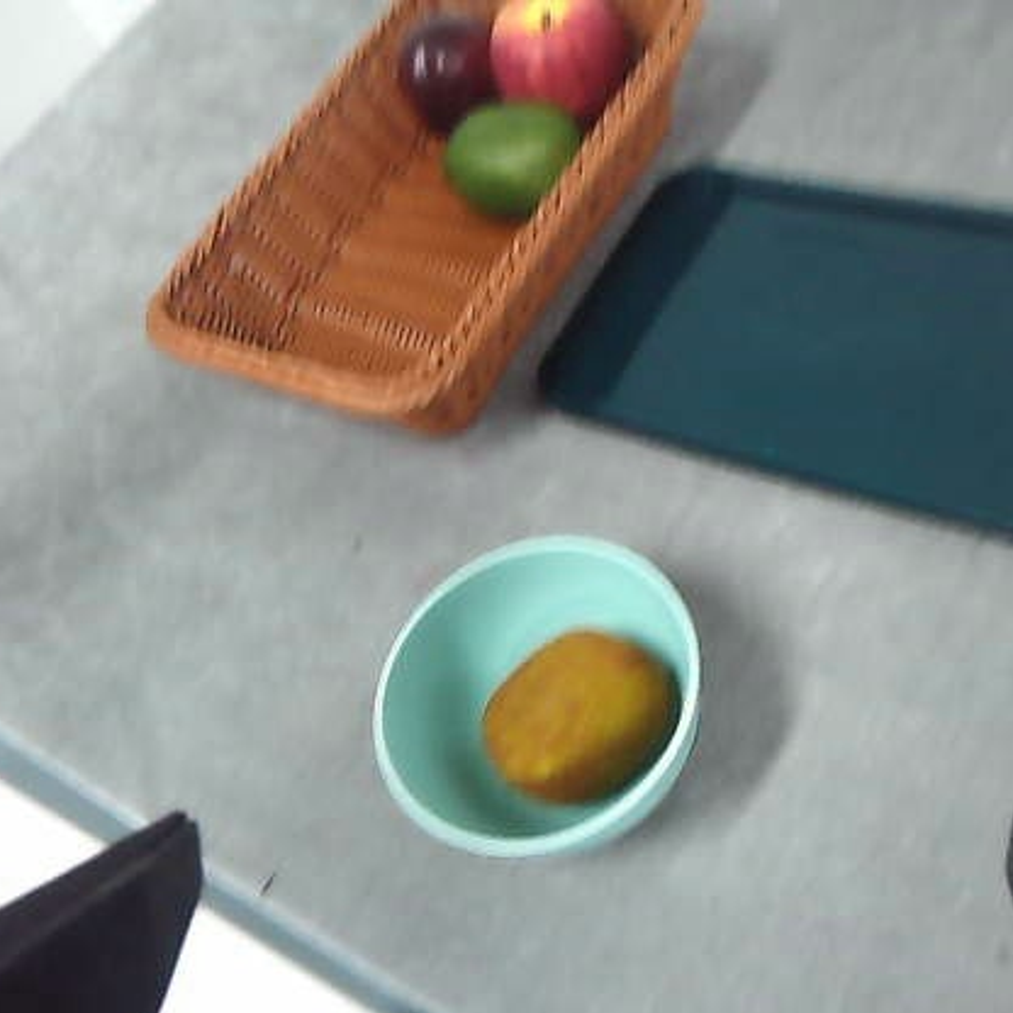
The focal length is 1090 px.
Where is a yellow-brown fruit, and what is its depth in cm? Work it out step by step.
Location: (580, 712)
Edges: (511, 787), (648, 651)
Span in the image = sqrt((648 - 511)^2 + (787 - 651)^2) = 193 px
True span: about 7.1 cm
Depth = focal length * true span / span in the image = 1090 * 7.1 / 193 = 40.1 cm
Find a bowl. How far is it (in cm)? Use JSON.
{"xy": [444, 661], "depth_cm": 43.9}
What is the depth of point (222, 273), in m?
0.568
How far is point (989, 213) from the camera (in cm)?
49.3
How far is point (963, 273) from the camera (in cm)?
48.3
